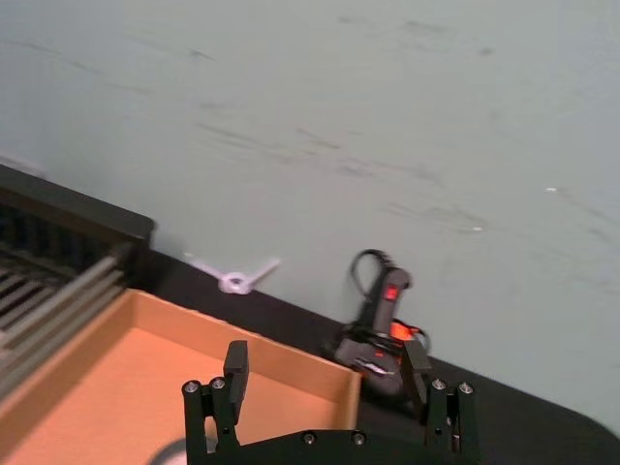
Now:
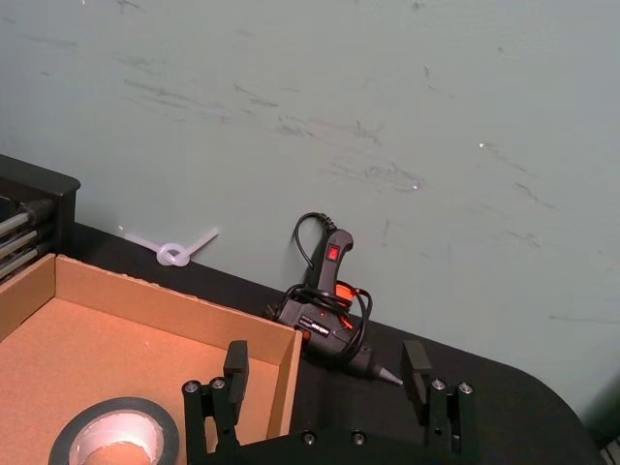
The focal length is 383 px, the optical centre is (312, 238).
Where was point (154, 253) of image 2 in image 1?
[217, 280]
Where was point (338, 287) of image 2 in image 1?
[394, 325]
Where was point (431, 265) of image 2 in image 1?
[492, 306]
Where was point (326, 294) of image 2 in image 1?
[382, 334]
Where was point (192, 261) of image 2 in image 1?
[254, 289]
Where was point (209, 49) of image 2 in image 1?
[275, 96]
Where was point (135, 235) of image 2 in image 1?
[200, 262]
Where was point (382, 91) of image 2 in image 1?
[446, 135]
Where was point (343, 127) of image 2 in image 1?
[404, 169]
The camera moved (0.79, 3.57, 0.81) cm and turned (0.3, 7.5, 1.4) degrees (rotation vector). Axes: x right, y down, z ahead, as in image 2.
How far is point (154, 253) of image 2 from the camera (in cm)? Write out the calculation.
Match in image 1: (217, 280)
Lens distortion: small
Corrected for the turn = (217, 280) rotated by (-0.3, -7.5, -1.4) degrees = (163, 287)
Parallax in y = 287 - 253 = 34 px
Pixels from centre = 287 - 238 = 49 px
Depth = (focal length × move down - pixels from centre × move ahead) / parallax = (383 × 3.57 - 49 × 0.81) / 34 = (1367.31 - 39.69) / 34 = 1327.62 / 34 = 39.0 cm
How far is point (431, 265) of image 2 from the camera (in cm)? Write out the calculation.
Match in image 1: (492, 306)
Lens distortion: small
Corrected for the turn = (492, 306) rotated by (-0.3, -7.5, -1.4) degrees = (436, 301)
Parallax in y = 301 - 265 = 36 px
Pixels from centre = 301 - 238 = 63 px
Depth = (focal length × move down - pixels from centre × move ahead) / parallax = (383 × 3.57 - 63 × 0.81) / 36 = (1367.31 - 51.03) / 36 = 1316.28 / 36 = 36.6 cm
